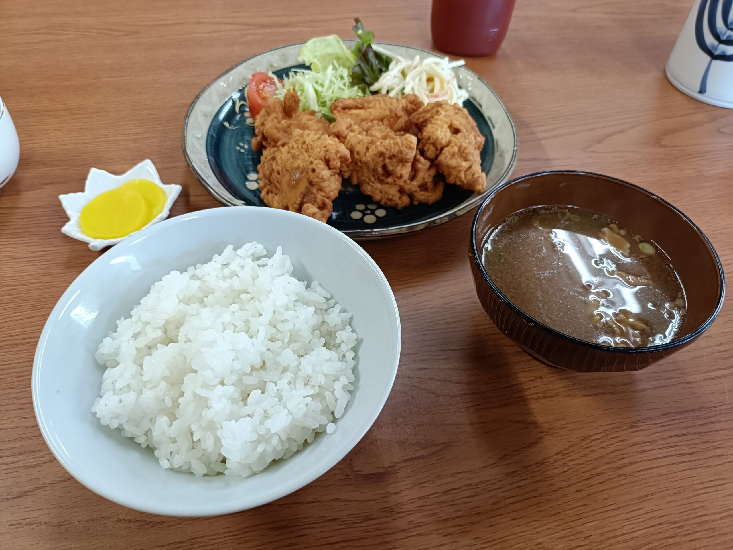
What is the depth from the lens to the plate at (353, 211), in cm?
38.7
